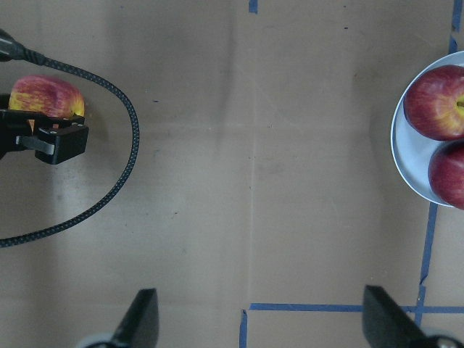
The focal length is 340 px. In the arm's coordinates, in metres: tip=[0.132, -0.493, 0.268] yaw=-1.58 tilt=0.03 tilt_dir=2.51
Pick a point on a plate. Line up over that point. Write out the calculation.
Plate: pixel (413, 150)
Spot straight below the gripper: (247, 194)
Error right in the picture ≈ 0.203 m
Error up in the picture ≈ 0.053 m
Picture right, in the arm's axes = (cos(yaw), sin(yaw)) = (cos(-1.58), sin(-1.58)) = (-0.009, -1.000)
Picture up, in the arm's axes = (-sin(yaw), cos(yaw)) = (1.000, -0.009)
Move = error right * picture right + error up * picture up = 0.203 * (-0.009, -1.000) + 0.053 * (1.000, -0.009) = (0.051, -0.203) m
New position = tip + move = (0.132, -0.493) + (0.051, -0.203) = (0.183, -0.696) m
Length of the move = sqrt(0.051^2 + (-0.203)^2) = 0.209 m
Already lined up (within 0.02 m)? 0.209 >= 0.02, so no
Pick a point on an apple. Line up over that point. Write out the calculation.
Apple: pixel (433, 99)
Spot straight below the gripper: (247, 194)
Error right in the picture ≈ 0.188 m
Error up in the picture ≈ 0.108 m
Picture right, in the arm's axes = (cos(yaw), sin(yaw)) = (cos(-1.58), sin(-1.58)) = (-0.009, -1.000)
Picture up, in the arm's axes = (-sin(yaw), cos(yaw)) = (1.000, -0.009)
Move = error right * picture right + error up * picture up = 0.188 * (-0.009, -1.000) + 0.108 * (1.000, -0.009) = (0.106, -0.189) m
New position = tip + move = (0.132, -0.493) + (0.106, -0.189) = (0.238, -0.682) m
Length of the move = sqrt(0.106^2 + (-0.189)^2) = 0.217 m
Already lined up (within 0.02 m)? 0.217 >= 0.02, so no
